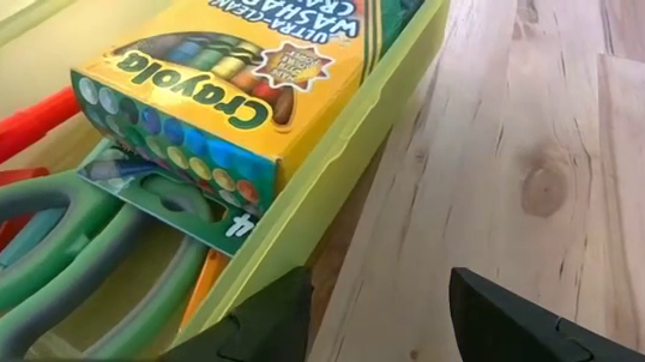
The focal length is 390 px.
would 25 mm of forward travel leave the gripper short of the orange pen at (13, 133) yes
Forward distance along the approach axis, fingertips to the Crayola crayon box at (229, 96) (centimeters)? about 2.3 cm
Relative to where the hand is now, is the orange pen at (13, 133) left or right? left
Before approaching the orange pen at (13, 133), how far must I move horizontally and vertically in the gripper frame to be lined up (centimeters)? left by 13.3 cm, up by 3.7 cm
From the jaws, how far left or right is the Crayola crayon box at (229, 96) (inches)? left by 1.8 in
